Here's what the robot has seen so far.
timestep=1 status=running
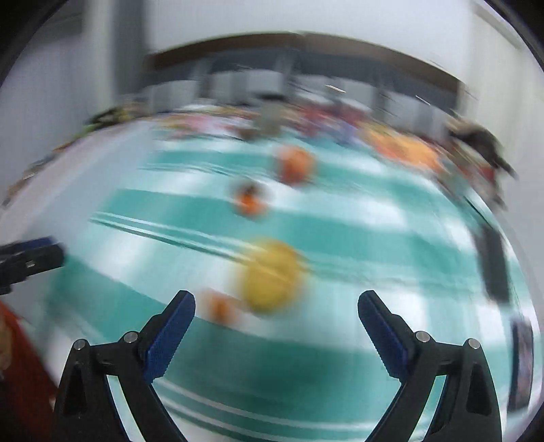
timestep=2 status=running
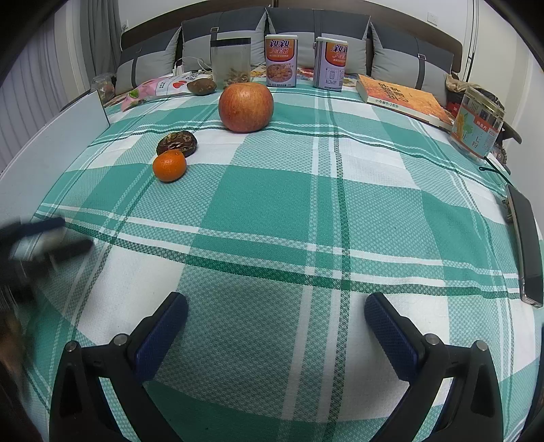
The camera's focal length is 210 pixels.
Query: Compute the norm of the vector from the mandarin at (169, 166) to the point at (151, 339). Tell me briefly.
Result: Around 14.3 centimetres.
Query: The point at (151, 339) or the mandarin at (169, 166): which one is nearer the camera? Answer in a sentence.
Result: That would be the point at (151, 339).
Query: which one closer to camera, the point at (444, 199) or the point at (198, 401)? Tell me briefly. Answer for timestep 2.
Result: The point at (198, 401).
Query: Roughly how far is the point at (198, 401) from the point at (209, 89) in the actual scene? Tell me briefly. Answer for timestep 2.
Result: Around 45.2 centimetres, point to point.
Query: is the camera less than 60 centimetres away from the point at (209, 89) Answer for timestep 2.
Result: yep
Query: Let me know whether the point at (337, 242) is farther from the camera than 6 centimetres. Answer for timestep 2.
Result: yep
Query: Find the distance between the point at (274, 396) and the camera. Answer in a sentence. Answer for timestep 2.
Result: It's about 8.0 centimetres away.
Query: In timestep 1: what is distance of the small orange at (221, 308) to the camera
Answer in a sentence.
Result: I'd estimate 17.9 centimetres.
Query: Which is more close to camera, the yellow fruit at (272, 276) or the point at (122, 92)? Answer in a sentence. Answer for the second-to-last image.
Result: It looks like the yellow fruit at (272, 276) is nearer.
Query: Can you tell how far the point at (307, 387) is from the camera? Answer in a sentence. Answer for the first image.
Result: Its depth is about 13.1 centimetres.
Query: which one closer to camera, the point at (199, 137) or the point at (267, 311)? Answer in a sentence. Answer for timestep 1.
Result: The nearer one is the point at (267, 311).
